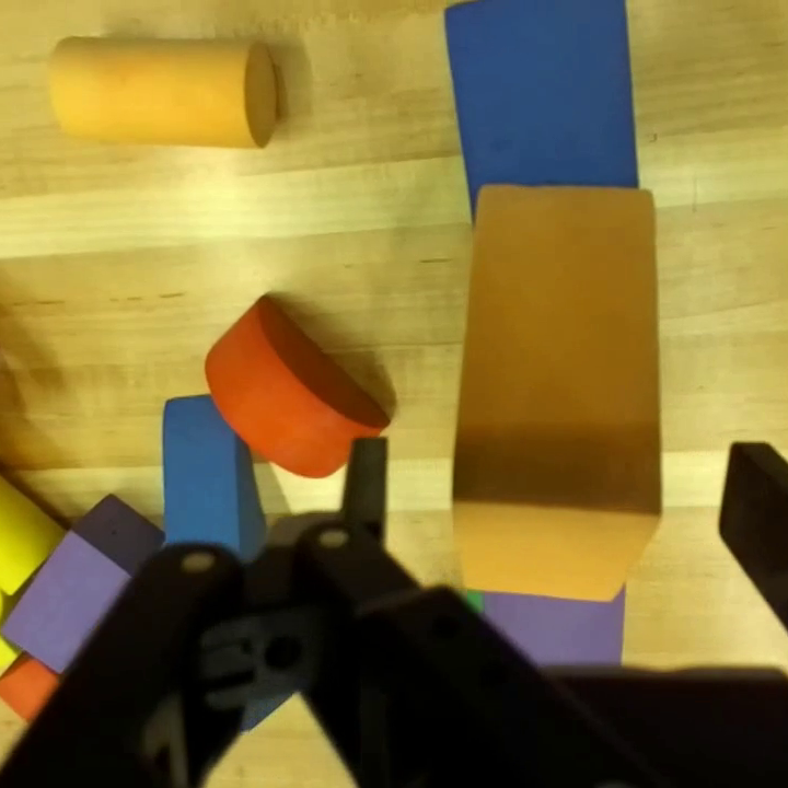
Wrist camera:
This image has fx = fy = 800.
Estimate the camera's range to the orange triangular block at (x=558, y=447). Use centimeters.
From where the picture was taken, the orange triangular block at (x=558, y=447) is about 14.6 centimeters away.
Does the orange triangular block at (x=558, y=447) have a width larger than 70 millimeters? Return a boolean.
false
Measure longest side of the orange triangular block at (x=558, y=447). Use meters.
At its longest, the orange triangular block at (x=558, y=447) measures roughly 0.091 meters.
